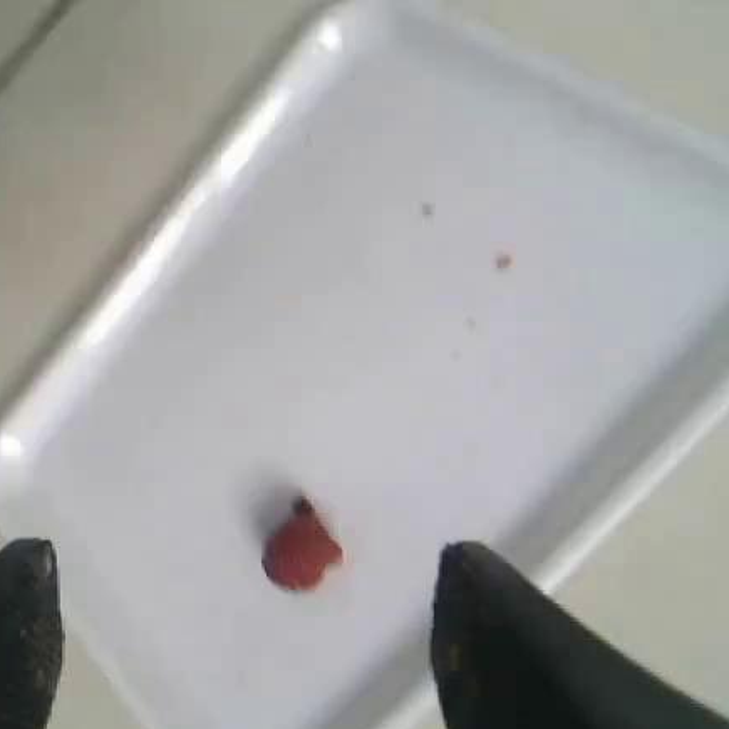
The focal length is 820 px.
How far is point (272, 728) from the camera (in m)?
0.27
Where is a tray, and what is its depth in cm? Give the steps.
Pixel: (454, 294)
Edges: (94, 652), (632, 102)
Apparent size = √((632 - 94)² + (652 - 102)²) = 769 px
Physical size ≈ 25.9 cm
Distance from the camera = focal length × physical size / apparent size = 820 × 25.9 / 769 = 27.6 cm
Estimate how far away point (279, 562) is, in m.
0.26
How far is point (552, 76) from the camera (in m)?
0.27
